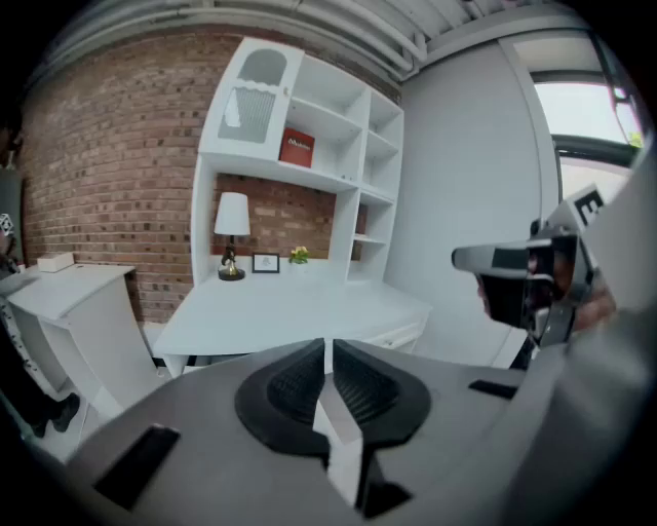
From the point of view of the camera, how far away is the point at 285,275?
82.6cm

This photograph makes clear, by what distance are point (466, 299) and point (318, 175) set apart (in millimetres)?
1035

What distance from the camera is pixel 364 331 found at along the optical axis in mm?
468

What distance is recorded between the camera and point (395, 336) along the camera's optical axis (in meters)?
0.565

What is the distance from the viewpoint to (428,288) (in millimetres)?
921

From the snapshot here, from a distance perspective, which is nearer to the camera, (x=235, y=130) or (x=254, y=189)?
(x=235, y=130)

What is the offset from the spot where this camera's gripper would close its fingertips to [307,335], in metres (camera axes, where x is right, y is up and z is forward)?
(-0.059, -0.144, 0.279)

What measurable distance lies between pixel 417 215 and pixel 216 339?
4.135 ft

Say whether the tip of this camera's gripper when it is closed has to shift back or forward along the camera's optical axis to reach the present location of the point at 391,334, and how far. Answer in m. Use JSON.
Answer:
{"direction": "forward", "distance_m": 0.436}

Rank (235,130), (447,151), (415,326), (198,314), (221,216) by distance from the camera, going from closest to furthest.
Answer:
(198,314) < (235,130) < (221,216) < (415,326) < (447,151)

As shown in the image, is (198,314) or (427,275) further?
(427,275)

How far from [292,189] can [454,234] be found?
3.350 feet

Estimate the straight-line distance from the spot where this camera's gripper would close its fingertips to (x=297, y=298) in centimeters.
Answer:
50.8

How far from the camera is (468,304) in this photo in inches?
27.20

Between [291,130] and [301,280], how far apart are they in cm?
78.0

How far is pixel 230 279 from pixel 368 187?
81.5 cm

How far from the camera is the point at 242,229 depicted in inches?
24.27

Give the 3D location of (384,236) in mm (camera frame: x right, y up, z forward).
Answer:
(362, 155, 936)

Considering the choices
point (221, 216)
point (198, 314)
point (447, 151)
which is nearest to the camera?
point (198, 314)

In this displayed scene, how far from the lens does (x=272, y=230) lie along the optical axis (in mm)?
891

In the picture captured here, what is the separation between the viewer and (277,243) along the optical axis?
92.5 centimetres

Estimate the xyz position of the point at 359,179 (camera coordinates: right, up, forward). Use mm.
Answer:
(166, 414, 721)

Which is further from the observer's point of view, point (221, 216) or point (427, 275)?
point (427, 275)

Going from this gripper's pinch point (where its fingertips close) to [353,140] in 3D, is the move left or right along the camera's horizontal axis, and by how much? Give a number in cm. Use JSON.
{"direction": "right", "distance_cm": 14.0}

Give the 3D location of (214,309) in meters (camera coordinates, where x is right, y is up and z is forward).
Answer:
(-0.351, -0.151, 0.412)

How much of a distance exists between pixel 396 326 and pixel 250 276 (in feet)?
2.297

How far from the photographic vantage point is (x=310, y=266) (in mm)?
966
